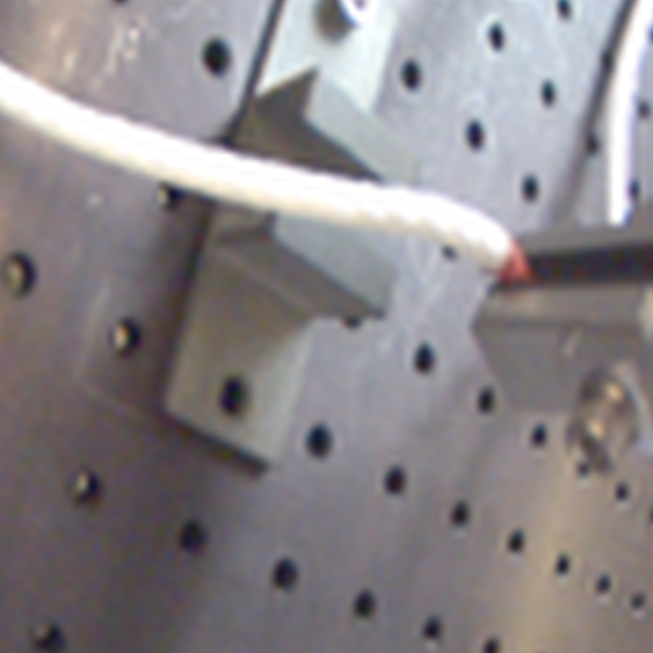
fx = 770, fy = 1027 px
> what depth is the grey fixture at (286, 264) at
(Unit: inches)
Measured from the camera, the grey fixture at (286, 264) is 5.7 in away.
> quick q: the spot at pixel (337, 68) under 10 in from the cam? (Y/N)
Y
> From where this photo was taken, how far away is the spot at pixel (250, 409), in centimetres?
The depth of the spot at pixel (250, 409) is 16.1 cm.
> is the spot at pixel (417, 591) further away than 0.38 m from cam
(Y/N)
N
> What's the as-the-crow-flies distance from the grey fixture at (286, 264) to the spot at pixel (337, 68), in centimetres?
The grey fixture at (286, 264) and the spot at pixel (337, 68) sit about 4.6 cm from each other.
